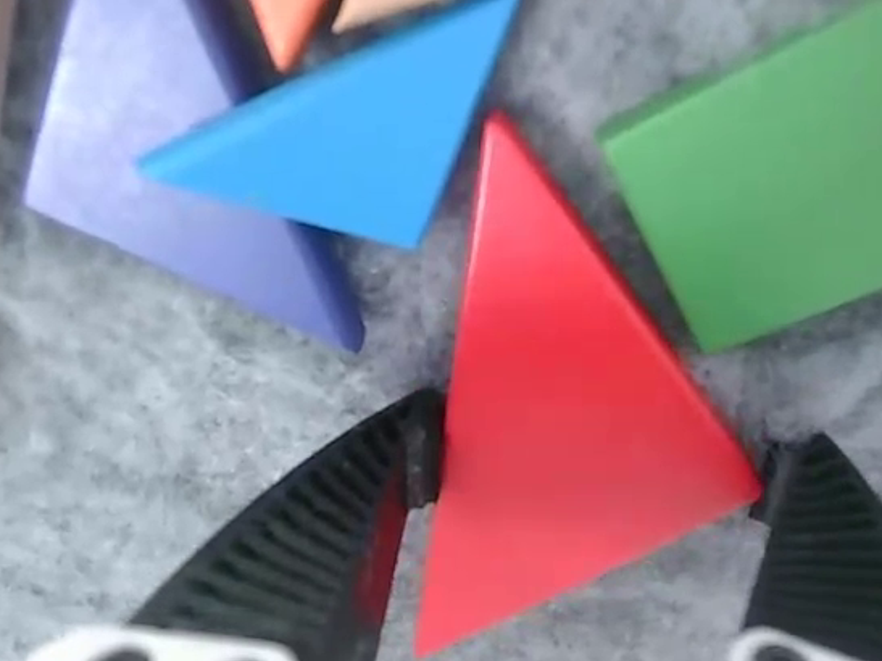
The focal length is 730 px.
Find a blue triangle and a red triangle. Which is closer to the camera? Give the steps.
Blue triangle: pixel (342, 141), depth ≈ 8.6 cm
Red triangle: pixel (568, 429), depth ≈ 10.7 cm
Depths: 8.6 < 10.7
Closer to the camera: blue triangle
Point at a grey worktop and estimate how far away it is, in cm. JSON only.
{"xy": [110, 445], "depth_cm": 12.1}
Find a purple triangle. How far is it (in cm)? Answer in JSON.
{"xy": [107, 116], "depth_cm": 8.9}
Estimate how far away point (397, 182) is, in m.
0.089
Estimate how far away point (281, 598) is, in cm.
8.1
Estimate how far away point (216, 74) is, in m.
0.086
